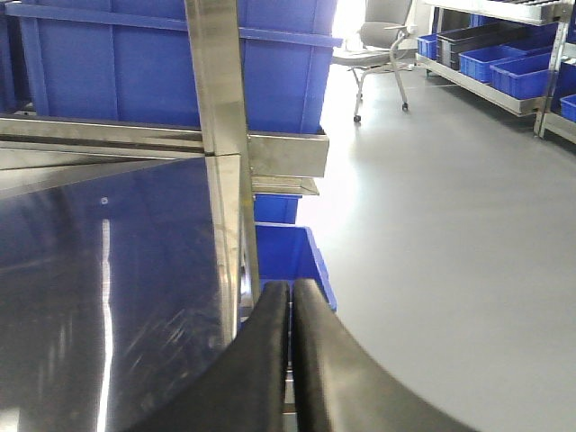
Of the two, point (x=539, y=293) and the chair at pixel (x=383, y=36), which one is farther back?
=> the chair at pixel (x=383, y=36)
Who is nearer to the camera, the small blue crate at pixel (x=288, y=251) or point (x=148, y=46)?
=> point (x=148, y=46)
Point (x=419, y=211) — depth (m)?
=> 2.14 m
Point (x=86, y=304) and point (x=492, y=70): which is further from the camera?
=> point (x=492, y=70)
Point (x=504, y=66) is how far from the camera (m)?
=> 3.20 m
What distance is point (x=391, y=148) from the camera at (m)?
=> 2.86 m
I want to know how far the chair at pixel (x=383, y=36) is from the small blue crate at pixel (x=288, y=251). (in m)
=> 2.77 m
